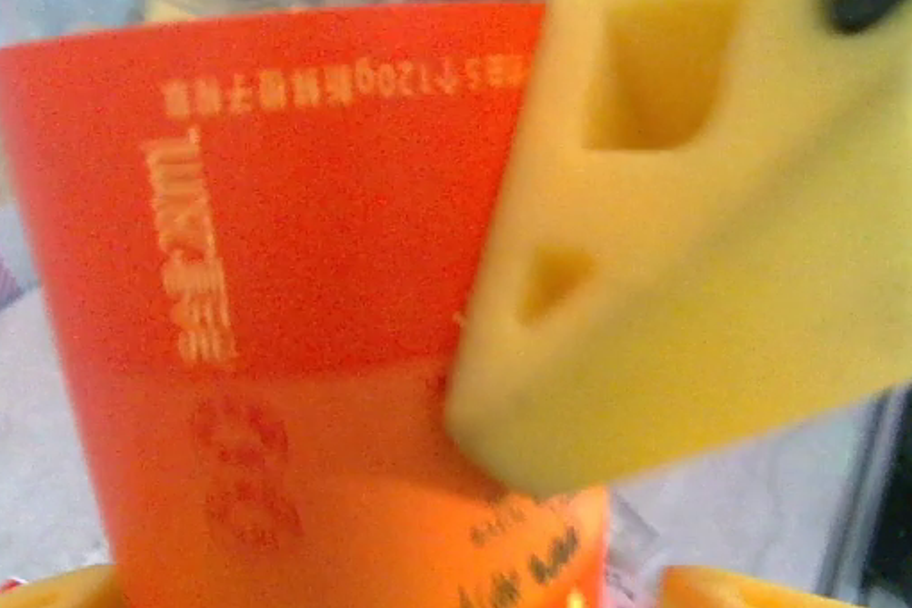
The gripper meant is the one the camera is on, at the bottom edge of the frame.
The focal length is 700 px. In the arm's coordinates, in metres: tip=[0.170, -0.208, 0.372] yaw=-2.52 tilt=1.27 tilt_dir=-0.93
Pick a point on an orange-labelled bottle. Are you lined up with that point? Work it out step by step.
Orange-labelled bottle: pixel (313, 354)
Where the gripper would land, going straight down: (398, 604)
Error right in the picture: about -0.003 m
Error up in the picture: about -0.006 m, ignoring height (the point only appears above the landing spot because of the viewpoint)
Picture right, in the arm's axes = (cos(yaw), sin(yaw)) = (cos(-2.52), sin(-2.52)) = (-0.813, -0.582)
Picture up, in the arm's axes = (-sin(yaw), cos(yaw)) = (0.582, -0.813)
Move = error right * picture right + error up * picture up = -0.003 * (-0.813, -0.582) + (-0.006) * (0.582, -0.813) = (-0.001, 0.007) m
New position = tip + move = (0.170, -0.208) + (-0.001, 0.007) = (0.169, -0.201) m
Distance to move = sqrt((-0.001)^2 + 0.007^2) = 0.007 m
Lined up (within 0.02 m)? 0.007 < 0.02, so yes
